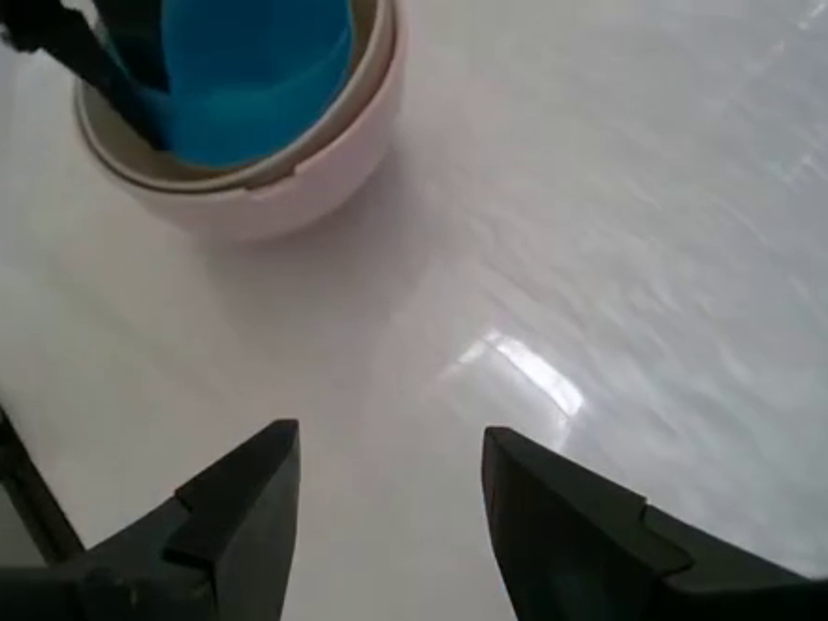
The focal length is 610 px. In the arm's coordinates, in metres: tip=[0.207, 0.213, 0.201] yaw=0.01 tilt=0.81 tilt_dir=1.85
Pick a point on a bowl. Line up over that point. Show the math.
Bowl: at (273, 209)
Spot straight below the gripper: (465, 541)
Offset right in the picture ~ -0.072 m
Offset up in the picture ~ 0.147 m
Picture right, in the arm's axes = (cos(yaw), sin(yaw)) = (cos(0.01), sin(0.01)) = (1.000, 0.010)
Picture up, in the arm's axes = (-sin(yaw), cos(yaw)) = (-0.010, 1.000)
Move = offset right * picture right + offset up * picture up = -0.072 * (1.000, 0.010) + 0.147 * (-0.010, 1.000) = (-0.073, 0.146) m
New position = tip + move = (0.207, 0.213) + (-0.073, 0.146) = (0.134, 0.359) m
Length of the move = sqrt((-0.073)**2 + 0.146**2) = 0.163 m
Lined up to begin with (within 0.02 m)? 0.163 >= 0.02, so no
